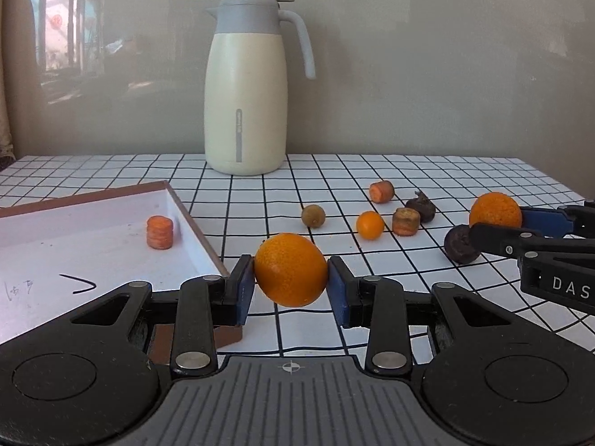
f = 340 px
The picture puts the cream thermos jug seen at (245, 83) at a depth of 18.2 inches.
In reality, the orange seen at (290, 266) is 1.4 inches wide.
